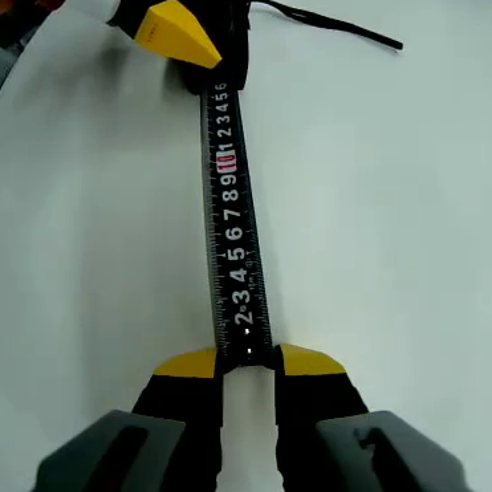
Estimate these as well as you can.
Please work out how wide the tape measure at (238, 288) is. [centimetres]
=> 2.3 centimetres
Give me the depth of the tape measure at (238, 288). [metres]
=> That's 0.118 metres.
